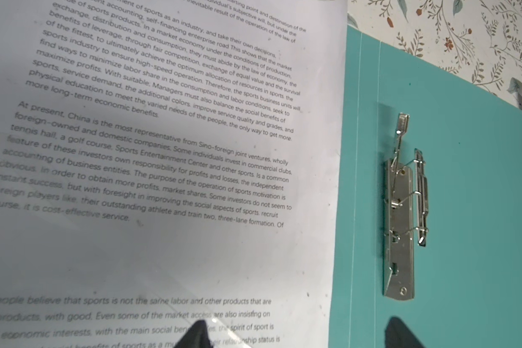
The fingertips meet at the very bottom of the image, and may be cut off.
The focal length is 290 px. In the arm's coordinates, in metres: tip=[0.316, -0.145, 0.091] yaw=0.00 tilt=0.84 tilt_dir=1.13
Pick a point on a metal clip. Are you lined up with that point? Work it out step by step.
Metal clip: pixel (407, 194)
Where the gripper would land, going straight down: (235, 304)
Gap right in the image ≈ 0.129 m
Gap up in the image ≈ 0.067 m
Image right, in the arm's axes = (cos(yaw), sin(yaw)) = (cos(0.00), sin(0.00)) = (1.000, 0.000)
Image up, in the arm's axes = (-sin(yaw), cos(yaw)) = (0.000, 1.000)
Move = gap right × image right + gap up × image up = 0.129 × (1.000, 0.000) + 0.067 × (0.000, 1.000) = (0.129, 0.067) m
Goal = tip + move = (0.316, -0.145) + (0.129, 0.067) = (0.445, -0.078) m
Distance to move = √(0.129² + 0.067²) = 0.145 m
Lined up (within 0.02 m)? 0.145 ≥ 0.02, so no
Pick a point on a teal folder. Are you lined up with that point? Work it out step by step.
Teal folder: pixel (478, 315)
Where the gripper would land, going straight down: (235, 304)
Gap right in the image ≈ 0.211 m
Gap up in the image ≈ -0.022 m
Image right, in the arm's axes = (cos(yaw), sin(yaw)) = (cos(0.00), sin(0.00)) = (1.000, 0.000)
Image up, in the arm's axes = (-sin(yaw), cos(yaw)) = (0.000, 1.000)
Move = gap right × image right + gap up × image up = 0.211 × (1.000, 0.000) + (-0.022) × (0.000, 1.000) = (0.211, -0.022) m
Goal = tip + move = (0.316, -0.145) + (0.211, -0.022) = (0.527, -0.167) m
Distance to move = √(0.211² + (-0.022)²) = 0.212 m
Lined up (within 0.02 m)? 0.212 ≥ 0.02, so no
